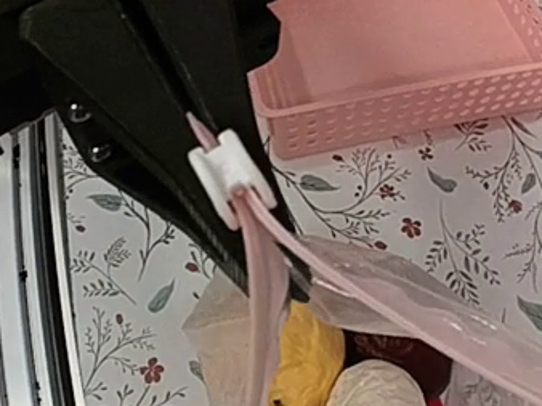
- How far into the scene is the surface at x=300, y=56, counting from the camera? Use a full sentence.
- Looking through the camera, the surface at x=300, y=56 is about 19.4 inches away.
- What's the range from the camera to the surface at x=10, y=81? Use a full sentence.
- The surface at x=10, y=81 appears at a camera distance of 5.0 inches.
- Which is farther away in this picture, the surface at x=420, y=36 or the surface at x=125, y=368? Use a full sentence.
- Of the surface at x=420, y=36 and the surface at x=125, y=368, the one with the larger depth is the surface at x=420, y=36.
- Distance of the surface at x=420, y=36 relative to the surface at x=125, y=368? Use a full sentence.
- A straight line from the surface at x=125, y=368 to the surface at x=420, y=36 would be 15.6 inches long.
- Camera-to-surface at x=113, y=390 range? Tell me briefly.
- The surface at x=113, y=390 sits 15.1 inches from the camera.
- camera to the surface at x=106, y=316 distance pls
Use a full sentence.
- From the lens, the surface at x=106, y=316 is about 16.0 inches away.
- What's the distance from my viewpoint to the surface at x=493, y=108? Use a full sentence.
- Measured from the camera, the surface at x=493, y=108 is 17.1 inches away.
